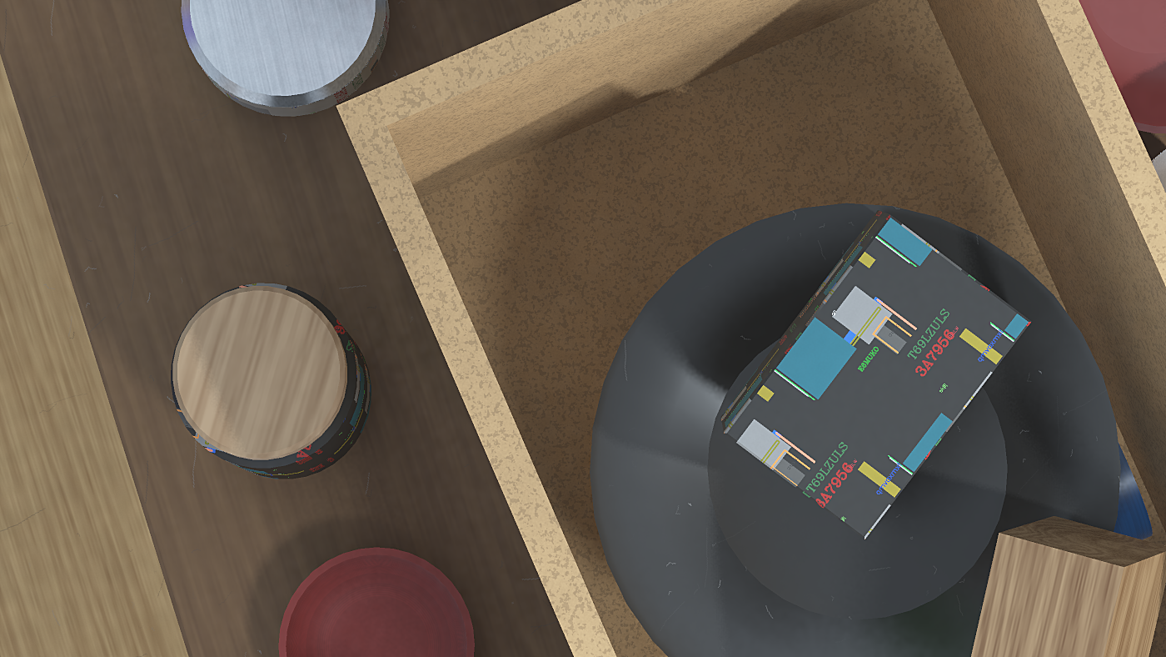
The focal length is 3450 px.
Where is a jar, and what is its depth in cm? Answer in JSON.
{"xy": [271, 381], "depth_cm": 132.3}
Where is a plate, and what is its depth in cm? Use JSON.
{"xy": [767, 543], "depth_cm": 135.4}
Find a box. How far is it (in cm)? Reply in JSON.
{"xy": [873, 373], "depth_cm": 125.0}
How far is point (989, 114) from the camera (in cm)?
142.9
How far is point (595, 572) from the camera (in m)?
1.44
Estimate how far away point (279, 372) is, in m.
1.32
